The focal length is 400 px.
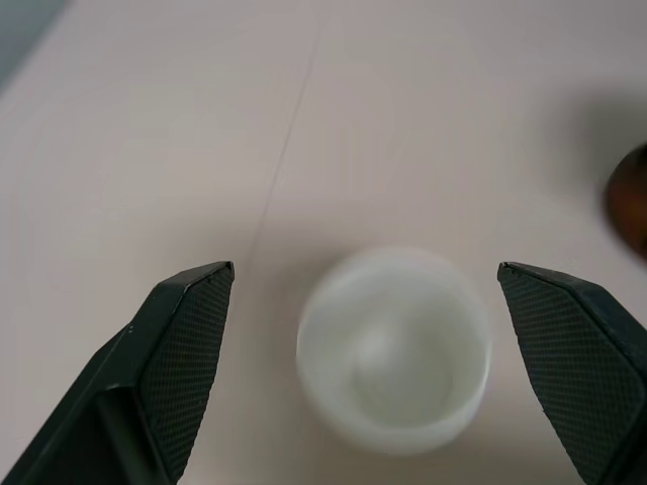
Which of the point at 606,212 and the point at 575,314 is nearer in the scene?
the point at 575,314

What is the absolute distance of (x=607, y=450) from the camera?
0.211 ft

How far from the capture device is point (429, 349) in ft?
0.731

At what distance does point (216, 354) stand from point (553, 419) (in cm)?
7.3

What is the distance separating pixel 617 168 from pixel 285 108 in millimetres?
247

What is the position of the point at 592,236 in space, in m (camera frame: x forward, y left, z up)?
(0.233, -0.159, 0.004)

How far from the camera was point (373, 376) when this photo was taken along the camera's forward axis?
22.3 cm

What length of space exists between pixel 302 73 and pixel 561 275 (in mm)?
325

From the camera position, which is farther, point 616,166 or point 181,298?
point 616,166

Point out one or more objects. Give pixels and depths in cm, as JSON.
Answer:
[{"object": "loose cup", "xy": [394, 348], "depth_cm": 22.9}]

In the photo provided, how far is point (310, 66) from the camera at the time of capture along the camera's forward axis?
1.181 ft

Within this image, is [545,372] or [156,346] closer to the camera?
[156,346]

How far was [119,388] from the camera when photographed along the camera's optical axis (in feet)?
0.187

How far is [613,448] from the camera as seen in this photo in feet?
0.206

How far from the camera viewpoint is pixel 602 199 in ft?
0.793

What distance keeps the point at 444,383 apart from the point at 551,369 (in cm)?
13.6

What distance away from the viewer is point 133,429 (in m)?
0.060

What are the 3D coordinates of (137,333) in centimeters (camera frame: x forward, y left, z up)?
(6.5, 3.1, -1.5)
